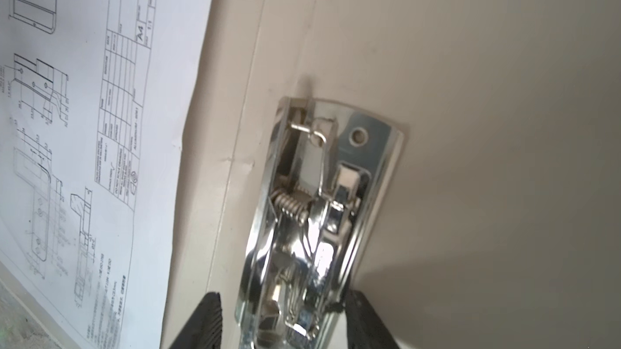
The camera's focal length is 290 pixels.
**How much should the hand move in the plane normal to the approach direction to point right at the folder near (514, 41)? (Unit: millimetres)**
right: 59, up: 74

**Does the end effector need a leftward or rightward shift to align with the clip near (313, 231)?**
right

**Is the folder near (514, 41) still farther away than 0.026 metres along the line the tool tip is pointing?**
No

